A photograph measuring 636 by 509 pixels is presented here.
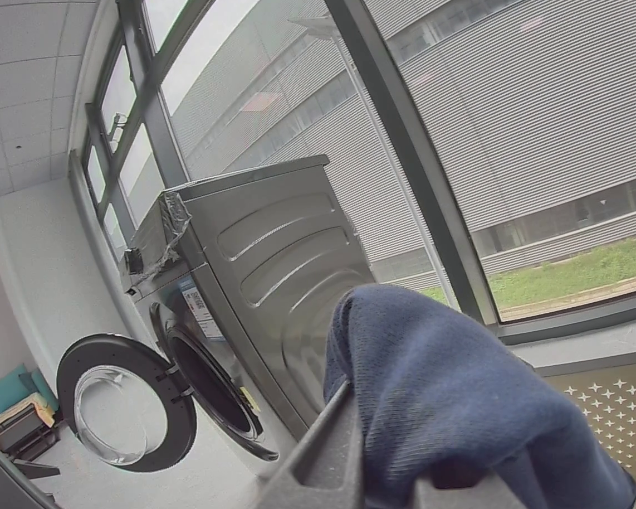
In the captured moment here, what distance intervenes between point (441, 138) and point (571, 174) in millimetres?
424

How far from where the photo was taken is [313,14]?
88.7cm

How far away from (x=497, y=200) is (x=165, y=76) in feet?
6.898

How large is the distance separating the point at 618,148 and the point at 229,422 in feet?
4.330

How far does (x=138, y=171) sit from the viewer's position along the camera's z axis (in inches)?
90.58

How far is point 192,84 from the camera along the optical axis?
1502 mm

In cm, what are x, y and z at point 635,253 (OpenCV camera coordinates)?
(97.4, 2.8, 56.3)

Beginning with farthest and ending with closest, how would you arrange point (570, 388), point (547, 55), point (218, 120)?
point (218, 120), point (547, 55), point (570, 388)

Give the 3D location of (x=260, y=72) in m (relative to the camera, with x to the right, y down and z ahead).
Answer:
(-0.287, -0.797, 1.152)

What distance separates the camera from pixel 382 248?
1.118 meters

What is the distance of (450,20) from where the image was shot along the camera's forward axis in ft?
2.092

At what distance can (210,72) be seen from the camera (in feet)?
4.492

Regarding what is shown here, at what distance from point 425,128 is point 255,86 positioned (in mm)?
821

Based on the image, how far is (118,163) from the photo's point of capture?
2.541 metres

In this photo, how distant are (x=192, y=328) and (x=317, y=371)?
0.233 m

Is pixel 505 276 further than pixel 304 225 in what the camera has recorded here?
Yes

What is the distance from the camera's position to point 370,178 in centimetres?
102.7

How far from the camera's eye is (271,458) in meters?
0.625

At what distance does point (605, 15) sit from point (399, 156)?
75.5cm

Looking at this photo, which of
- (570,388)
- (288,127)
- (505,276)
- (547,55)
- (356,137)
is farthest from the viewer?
(288,127)

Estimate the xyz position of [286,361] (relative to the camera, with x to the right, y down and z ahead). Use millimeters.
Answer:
(-56, 179, 482)

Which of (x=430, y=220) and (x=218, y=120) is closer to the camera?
(x=430, y=220)

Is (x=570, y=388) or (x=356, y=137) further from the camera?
(x=356, y=137)
